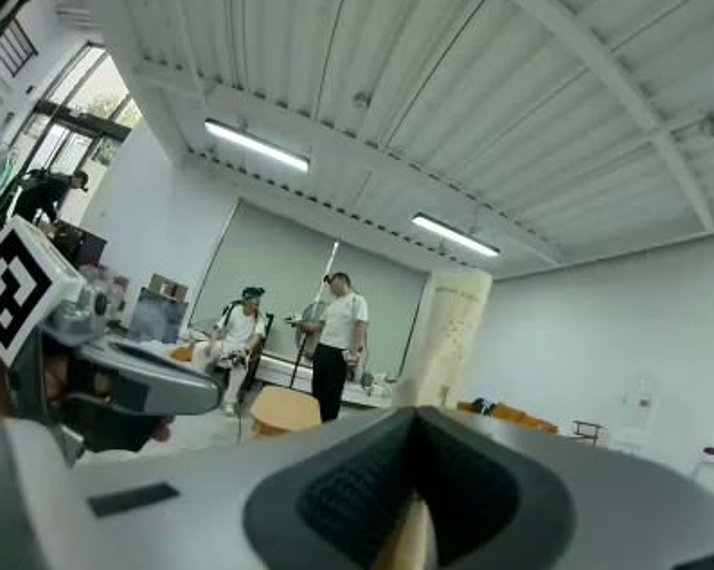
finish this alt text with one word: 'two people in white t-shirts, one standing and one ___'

sitting

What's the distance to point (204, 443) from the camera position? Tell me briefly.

Looking through the camera, point (204, 443) is about 2.0 m away.

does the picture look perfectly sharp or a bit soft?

it looks a bit soft, with the people in the background lacking fine detail.

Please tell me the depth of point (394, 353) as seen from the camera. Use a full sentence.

The distance from the camera to point (394, 353) comes out to 4.6 m.

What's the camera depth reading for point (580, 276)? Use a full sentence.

The distance from the camera to point (580, 276) comes out to 2.8 m.

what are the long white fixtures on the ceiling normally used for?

they're used to light up the room.

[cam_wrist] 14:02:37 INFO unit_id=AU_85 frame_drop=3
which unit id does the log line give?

the unit id in the log line is AU_85.

